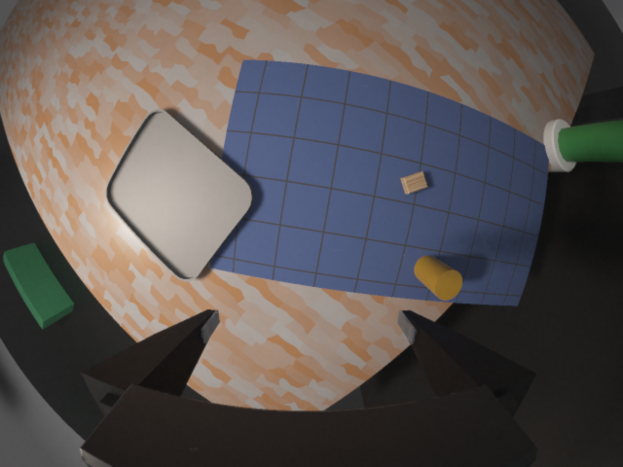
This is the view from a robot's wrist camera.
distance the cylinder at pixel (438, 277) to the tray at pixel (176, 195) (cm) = 32.2
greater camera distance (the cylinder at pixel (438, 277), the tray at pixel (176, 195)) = tray
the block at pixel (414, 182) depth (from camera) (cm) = 27.0
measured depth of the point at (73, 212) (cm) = 29.5
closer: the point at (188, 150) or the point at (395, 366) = point at (188, 150)
